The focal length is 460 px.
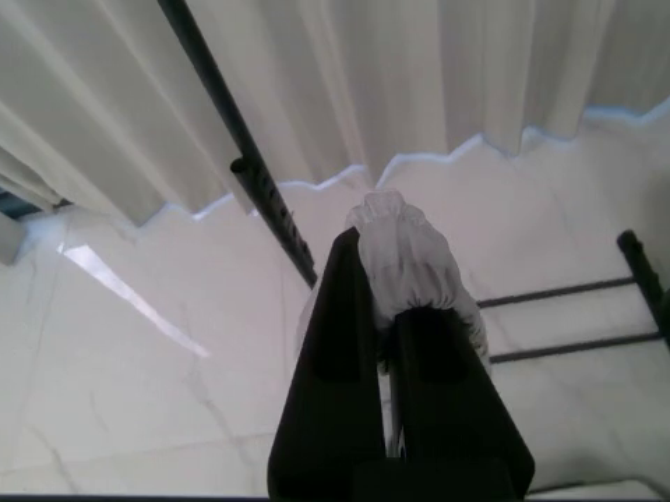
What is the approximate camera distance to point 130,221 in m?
1.49

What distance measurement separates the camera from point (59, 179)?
1.39 metres

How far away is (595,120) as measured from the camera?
1347mm

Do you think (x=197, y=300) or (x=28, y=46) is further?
(x=197, y=300)

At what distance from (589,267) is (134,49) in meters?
1.22

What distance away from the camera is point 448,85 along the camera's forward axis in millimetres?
1187

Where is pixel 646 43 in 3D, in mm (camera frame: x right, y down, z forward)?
(789, -525, 1135)

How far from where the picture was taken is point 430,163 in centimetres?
140.1

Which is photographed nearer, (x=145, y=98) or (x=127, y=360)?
(x=145, y=98)

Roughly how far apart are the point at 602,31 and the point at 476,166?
455 mm

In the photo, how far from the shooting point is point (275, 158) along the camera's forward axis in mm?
1389

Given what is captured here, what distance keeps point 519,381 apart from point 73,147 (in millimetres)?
1309

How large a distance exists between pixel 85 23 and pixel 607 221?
4.441ft

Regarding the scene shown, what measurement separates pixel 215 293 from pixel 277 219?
2.529ft

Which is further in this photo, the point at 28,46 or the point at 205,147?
the point at 205,147

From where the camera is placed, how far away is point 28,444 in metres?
1.23

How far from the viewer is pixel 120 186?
1394 millimetres

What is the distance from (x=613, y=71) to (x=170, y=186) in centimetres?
131.0

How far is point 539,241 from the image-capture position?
1209 mm

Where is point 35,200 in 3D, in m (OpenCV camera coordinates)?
(-1.015, -0.173, 1.516)

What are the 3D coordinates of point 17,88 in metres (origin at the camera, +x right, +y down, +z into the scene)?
(-0.762, -0.391, 1.071)
